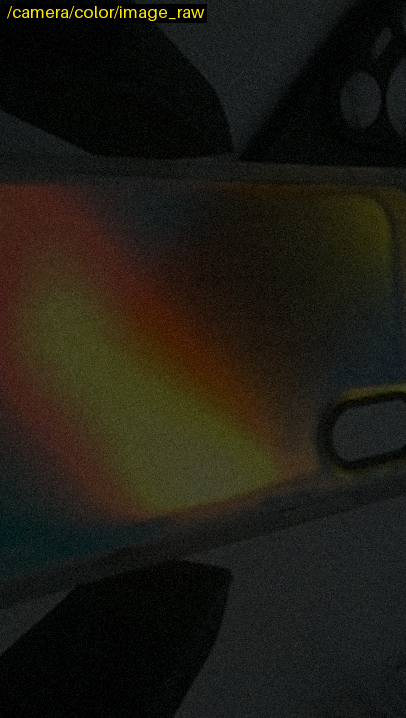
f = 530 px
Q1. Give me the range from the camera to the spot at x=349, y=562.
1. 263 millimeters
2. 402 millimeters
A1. 1. 263 millimeters

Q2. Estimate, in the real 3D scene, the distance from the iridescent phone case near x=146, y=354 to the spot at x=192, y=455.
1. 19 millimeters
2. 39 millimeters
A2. 1. 19 millimeters

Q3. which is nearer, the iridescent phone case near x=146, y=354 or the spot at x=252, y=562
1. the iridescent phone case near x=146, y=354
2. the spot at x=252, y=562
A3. 1. the iridescent phone case near x=146, y=354

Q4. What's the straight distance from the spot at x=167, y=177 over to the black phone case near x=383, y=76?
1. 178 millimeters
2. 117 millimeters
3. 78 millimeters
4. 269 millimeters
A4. 2. 117 millimeters

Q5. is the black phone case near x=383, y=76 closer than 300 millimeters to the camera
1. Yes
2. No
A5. 1. Yes

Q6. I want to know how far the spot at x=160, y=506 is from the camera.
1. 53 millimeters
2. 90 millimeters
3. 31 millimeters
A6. 2. 90 millimeters

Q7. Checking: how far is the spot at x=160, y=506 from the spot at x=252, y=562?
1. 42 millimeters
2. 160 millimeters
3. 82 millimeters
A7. 2. 160 millimeters

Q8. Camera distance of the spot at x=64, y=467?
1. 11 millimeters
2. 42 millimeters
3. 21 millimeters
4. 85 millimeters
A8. 4. 85 millimeters

